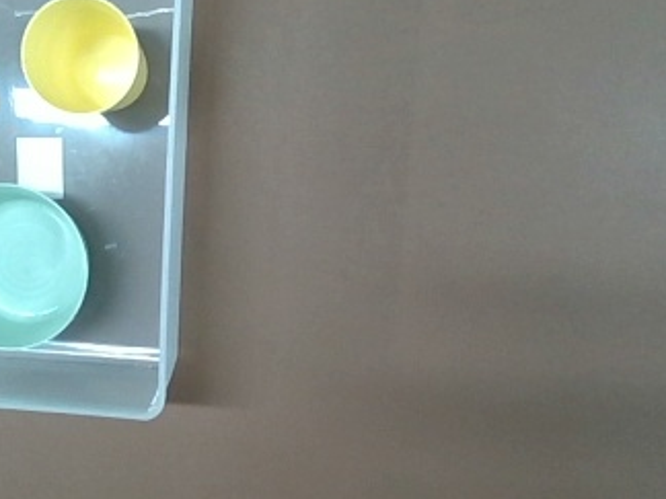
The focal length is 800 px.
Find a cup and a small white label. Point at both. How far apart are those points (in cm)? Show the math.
Cup: pixel (83, 58), depth ≈ 57.7 cm
Small white label: pixel (38, 150), depth ≈ 60.4 cm
Gap in the image plane ≈ 7.5 cm
Depth gap = 60.4 - 57.7 = 2.7 cm
Total distance = √(gap in the image plane² + depth gap²) = √(7.5² + 2.7²) = 8.0 cm
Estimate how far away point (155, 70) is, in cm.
59.1
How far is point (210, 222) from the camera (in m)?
0.602
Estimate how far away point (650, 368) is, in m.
0.596
